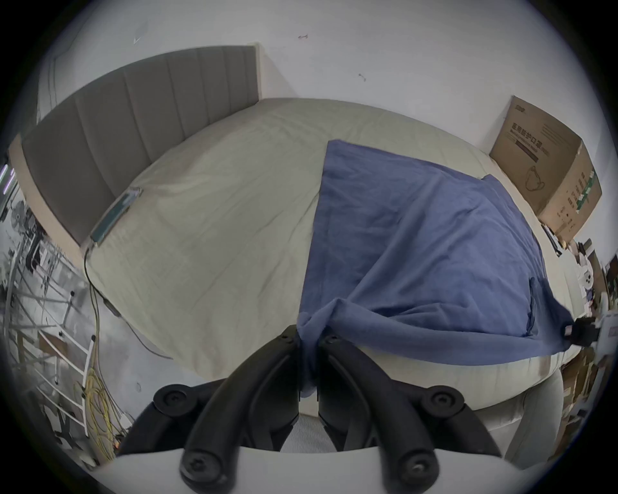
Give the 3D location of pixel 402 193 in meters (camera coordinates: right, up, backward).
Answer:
(0.165, 0.095, -0.287)

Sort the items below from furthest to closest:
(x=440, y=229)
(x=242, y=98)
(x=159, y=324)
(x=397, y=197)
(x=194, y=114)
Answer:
1. (x=242, y=98)
2. (x=194, y=114)
3. (x=397, y=197)
4. (x=440, y=229)
5. (x=159, y=324)

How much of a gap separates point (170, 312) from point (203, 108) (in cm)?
73.8

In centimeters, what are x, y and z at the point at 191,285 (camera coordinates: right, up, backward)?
(-13.5, -4.3, -17.8)

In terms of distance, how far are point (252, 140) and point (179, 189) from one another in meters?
0.23

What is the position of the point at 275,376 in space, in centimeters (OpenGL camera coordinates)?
(-1.4, -5.3, -6.2)

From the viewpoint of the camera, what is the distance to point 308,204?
0.26m

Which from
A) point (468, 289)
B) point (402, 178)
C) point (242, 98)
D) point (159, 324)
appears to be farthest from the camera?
point (242, 98)

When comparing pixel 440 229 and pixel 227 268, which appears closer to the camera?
pixel 227 268

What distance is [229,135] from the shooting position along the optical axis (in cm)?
43.5

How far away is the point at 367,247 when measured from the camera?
21.8 cm

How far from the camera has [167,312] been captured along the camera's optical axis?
15.6cm

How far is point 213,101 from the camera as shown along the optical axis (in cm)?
51.6

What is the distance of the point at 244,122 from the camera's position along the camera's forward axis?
51.7 centimetres

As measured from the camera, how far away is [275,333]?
0.16m

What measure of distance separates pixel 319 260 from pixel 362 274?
51 millimetres

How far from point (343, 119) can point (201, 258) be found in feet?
2.04

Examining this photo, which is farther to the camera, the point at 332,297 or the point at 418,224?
the point at 418,224

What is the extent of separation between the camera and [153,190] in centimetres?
29.3

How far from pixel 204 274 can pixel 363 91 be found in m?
1.12

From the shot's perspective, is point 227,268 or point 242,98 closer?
point 227,268

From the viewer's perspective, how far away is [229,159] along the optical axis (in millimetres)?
346

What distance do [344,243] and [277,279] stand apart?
0.09 m
